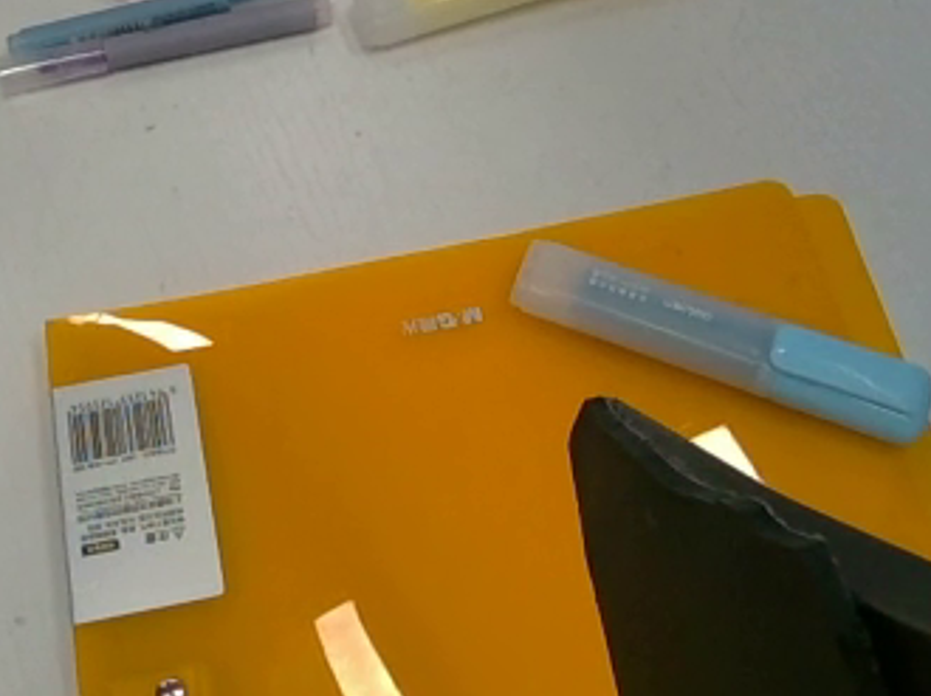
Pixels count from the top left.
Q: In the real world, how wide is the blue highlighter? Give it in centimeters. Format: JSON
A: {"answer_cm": 2.2}
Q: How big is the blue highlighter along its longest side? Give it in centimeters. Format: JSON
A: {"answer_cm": 11.6}
